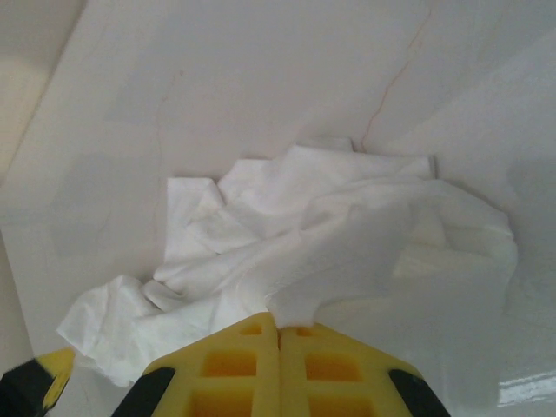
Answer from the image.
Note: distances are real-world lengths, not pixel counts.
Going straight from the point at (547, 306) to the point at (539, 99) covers 12.2 centimeters.
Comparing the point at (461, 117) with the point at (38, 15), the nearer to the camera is the point at (461, 117).
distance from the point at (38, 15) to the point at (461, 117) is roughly 56.6 centimeters
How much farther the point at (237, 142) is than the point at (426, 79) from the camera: 10.5 centimeters.
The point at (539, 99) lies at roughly 19.7 centimeters from the camera.
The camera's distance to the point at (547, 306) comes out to 20.2 centimeters.
